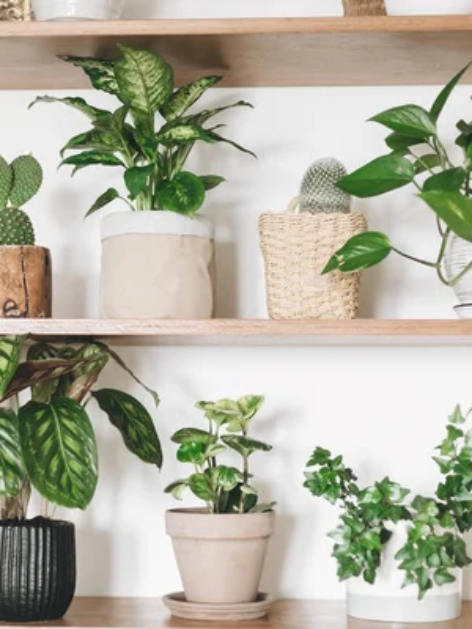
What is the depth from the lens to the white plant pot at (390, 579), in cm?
150.2
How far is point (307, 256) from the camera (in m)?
1.539
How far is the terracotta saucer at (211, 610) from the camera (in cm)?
151.7
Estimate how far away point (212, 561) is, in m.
1.516
